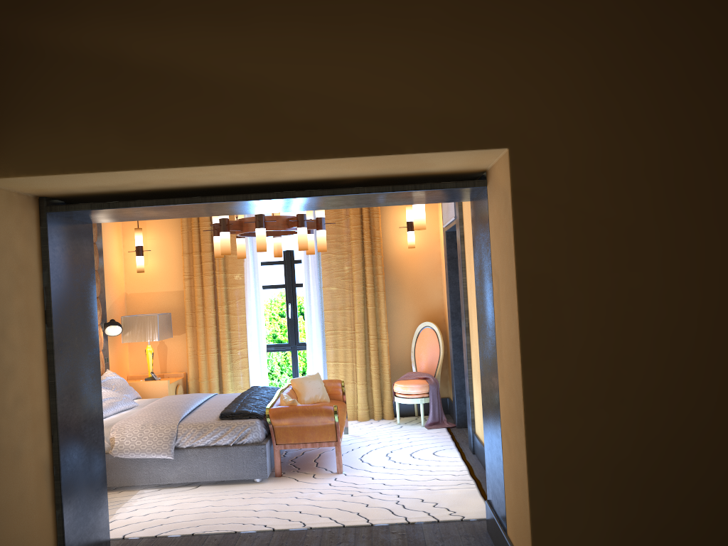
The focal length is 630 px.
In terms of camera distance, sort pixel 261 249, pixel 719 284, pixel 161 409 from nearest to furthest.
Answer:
pixel 719 284
pixel 261 249
pixel 161 409

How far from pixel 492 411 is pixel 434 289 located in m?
4.08

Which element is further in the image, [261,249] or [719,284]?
[261,249]

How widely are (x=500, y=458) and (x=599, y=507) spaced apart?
0.71 meters

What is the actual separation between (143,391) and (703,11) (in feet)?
20.6

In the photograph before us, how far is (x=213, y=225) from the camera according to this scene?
5.81 m

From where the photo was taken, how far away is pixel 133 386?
7046 millimetres

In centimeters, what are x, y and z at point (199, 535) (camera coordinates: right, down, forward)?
(-110, 167, 423)

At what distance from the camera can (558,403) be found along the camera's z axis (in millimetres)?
2911

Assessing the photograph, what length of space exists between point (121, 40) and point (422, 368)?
17.4 feet

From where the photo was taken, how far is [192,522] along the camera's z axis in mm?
4437

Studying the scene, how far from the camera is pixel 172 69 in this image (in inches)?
115

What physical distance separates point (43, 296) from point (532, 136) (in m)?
2.72

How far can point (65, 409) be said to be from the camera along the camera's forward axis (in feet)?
11.7

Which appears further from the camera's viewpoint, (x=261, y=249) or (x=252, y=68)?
(x=261, y=249)

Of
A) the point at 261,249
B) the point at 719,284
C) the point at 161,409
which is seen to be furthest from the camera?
the point at 161,409

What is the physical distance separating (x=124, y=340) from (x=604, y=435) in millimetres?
5616

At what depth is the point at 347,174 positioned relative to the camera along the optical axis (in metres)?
3.35

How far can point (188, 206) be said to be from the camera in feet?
11.7

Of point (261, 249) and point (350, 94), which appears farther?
point (261, 249)

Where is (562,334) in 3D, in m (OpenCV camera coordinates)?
(0.92, 0.22, 2.91)

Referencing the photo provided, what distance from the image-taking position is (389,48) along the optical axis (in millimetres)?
2922

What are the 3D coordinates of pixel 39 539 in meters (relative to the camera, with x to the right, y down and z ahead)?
(-1.70, 1.33, 3.30)
